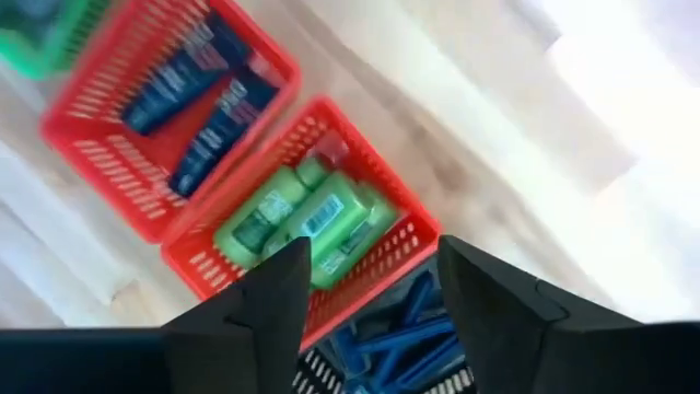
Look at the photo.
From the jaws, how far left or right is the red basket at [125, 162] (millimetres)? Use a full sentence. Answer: To be in line with the red basket at [125, 162], the fingertips should slide 179 millimetres to the left.
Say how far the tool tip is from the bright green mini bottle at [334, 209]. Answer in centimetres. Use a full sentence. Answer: Distance from the claw tips to the bright green mini bottle at [334, 209] is estimated at 12.2 centimetres.
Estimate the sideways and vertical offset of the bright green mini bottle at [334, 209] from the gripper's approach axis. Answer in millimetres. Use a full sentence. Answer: To line the gripper up with the bright green mini bottle at [334, 209] in its own frame, it should move 20 millimetres to the left and 33 millimetres down.
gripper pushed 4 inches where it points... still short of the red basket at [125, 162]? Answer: Yes.
